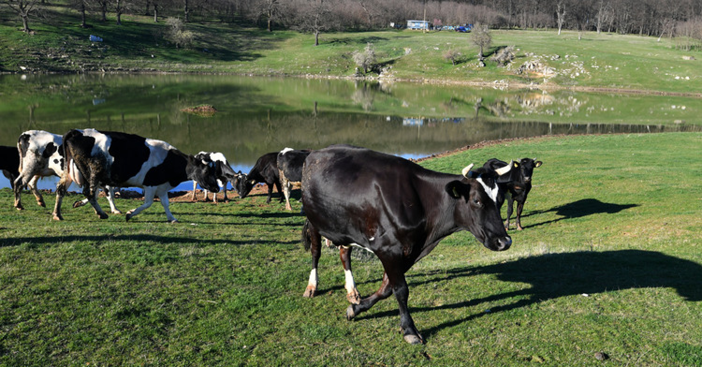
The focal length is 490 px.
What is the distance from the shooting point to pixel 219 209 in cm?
1852

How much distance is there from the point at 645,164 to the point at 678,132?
1937cm

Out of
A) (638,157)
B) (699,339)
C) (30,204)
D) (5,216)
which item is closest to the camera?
(699,339)

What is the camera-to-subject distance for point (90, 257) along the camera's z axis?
9.49 m

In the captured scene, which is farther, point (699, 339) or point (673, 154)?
point (673, 154)

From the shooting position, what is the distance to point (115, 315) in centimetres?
729

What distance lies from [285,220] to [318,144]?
18.1 meters

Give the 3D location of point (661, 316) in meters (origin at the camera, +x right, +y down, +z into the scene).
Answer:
(4.97, 2.13, 7.81)

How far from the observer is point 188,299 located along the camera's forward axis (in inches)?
319

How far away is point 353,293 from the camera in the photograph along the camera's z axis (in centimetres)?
852

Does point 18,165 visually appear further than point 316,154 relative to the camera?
Yes

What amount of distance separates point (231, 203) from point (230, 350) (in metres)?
14.2

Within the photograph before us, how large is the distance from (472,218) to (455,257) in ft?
18.0

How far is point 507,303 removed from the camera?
27.6ft

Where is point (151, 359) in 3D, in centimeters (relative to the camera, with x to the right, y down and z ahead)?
(-258, 228, 631)

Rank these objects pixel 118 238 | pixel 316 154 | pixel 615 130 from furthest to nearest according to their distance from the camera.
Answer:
pixel 615 130 → pixel 118 238 → pixel 316 154

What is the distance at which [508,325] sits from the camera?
7.53 m

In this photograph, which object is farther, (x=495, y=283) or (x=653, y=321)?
(x=495, y=283)

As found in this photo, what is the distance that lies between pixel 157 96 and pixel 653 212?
54054 millimetres

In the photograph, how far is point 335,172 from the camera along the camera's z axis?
8.15 metres

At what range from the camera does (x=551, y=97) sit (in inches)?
3095

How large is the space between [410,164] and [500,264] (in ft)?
14.0

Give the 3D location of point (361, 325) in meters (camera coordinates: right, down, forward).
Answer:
(0.16, 2.21, 7.62)
